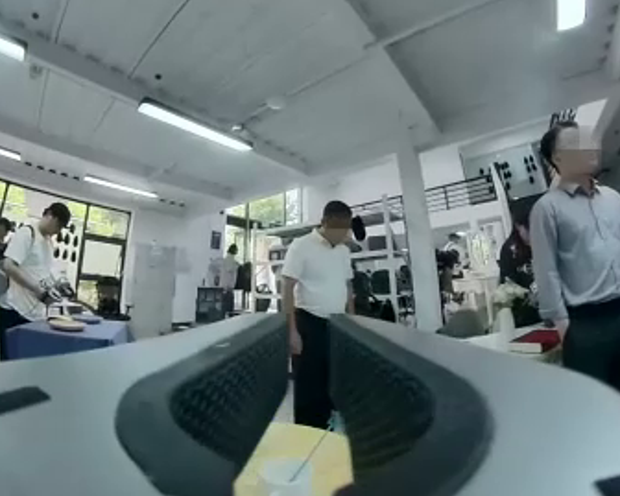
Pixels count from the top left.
I want to know how far point (78, 50) is from the camera. Report lengths in feet. Number only.
5.1
I want to know how far point (355, 115) is from the camera. Report lengths in feet. Number only.
9.1
I want to know how far point (552, 349) is from the camera. Report lengths in feet. Number only.
3.5
I want to know how far point (550, 100) is from the camera. Report lengths in feet. Number only.
6.7
I want to know how far point (196, 227) is from the camera. Report lengths in feet. Number only.
20.6
I want to know how far point (560, 310) is from the camera. Report lengths in feet. Number only.
3.0
At what distance from the camera does point (419, 148) appear in feet? Number only.
10.0
Point (196, 227) is how far from point (550, 100) in feet? Number only.
22.1
